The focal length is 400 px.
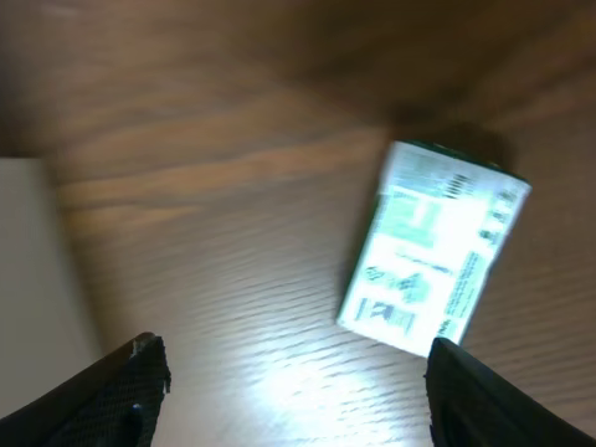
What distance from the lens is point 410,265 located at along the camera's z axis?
0.171 meters

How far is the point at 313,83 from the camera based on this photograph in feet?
0.647

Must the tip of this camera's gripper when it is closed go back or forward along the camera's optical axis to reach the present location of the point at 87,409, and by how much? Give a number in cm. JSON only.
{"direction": "back", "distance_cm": 3.3}

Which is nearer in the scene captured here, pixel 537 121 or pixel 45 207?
pixel 537 121

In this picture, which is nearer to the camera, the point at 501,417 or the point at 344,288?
the point at 501,417

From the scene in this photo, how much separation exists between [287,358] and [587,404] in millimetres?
152

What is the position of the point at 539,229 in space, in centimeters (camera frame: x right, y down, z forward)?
(11.6, 0.3, 19.4)

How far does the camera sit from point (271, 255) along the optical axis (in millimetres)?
211

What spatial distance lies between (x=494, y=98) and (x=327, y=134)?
8.0 cm

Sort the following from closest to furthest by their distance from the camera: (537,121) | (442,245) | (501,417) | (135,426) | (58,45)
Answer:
(501,417) < (135,426) < (442,245) < (537,121) < (58,45)

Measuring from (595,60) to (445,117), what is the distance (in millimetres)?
69

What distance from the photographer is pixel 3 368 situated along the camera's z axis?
163 mm

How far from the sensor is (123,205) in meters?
0.217

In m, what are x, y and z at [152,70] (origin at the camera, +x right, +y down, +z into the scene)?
(-0.075, -0.079, 0.205)

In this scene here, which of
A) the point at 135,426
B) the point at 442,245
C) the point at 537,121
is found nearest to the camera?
the point at 135,426

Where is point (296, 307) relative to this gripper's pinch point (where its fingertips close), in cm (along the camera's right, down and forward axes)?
(0.1, 1.0, 11.8)

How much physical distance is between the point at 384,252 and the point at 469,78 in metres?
0.092

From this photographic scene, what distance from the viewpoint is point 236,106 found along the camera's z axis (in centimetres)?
20.3

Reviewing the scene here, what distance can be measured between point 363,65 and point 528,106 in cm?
7.9

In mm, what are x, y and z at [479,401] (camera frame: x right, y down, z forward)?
(31, 30, 69)

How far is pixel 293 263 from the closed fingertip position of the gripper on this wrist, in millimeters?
116

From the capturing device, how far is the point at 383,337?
18.0 cm

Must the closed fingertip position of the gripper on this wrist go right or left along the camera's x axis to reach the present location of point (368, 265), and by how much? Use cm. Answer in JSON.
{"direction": "right", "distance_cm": 3.2}

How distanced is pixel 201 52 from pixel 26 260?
13.3 centimetres

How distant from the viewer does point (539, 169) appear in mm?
190

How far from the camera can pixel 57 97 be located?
21.3 centimetres
